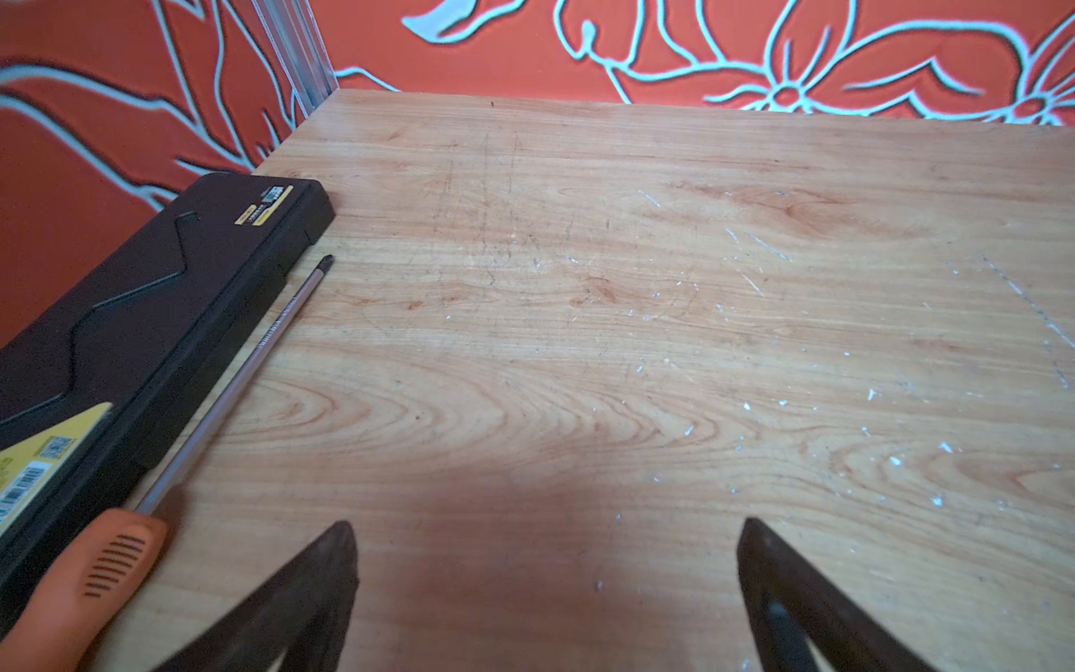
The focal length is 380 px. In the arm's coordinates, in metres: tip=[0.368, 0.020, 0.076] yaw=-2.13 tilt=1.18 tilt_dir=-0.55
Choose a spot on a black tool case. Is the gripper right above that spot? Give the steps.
Black tool case: pixel (146, 302)
Spot straight below the gripper: (546, 581)
Offset right in the picture: about -0.211 m
Offset up in the picture: about 0.115 m
Picture right, in the arm's axes = (cos(yaw), sin(yaw)) = (cos(-2.13), sin(-2.13)) = (-0.531, -0.848)
Picture up, in the arm's axes = (-sin(yaw), cos(yaw)) = (0.848, -0.531)
Move = offset right * picture right + offset up * picture up = -0.211 * (-0.531, -0.848) + 0.115 * (0.848, -0.531) = (0.210, 0.118) m
Goal = tip + move = (0.368, 0.020) + (0.210, 0.118) = (0.578, 0.138) m
Distance to move = sqrt(0.210^2 + 0.118^2) = 0.241 m
Lined up (within 0.02 m)? 0.241 >= 0.02, so no
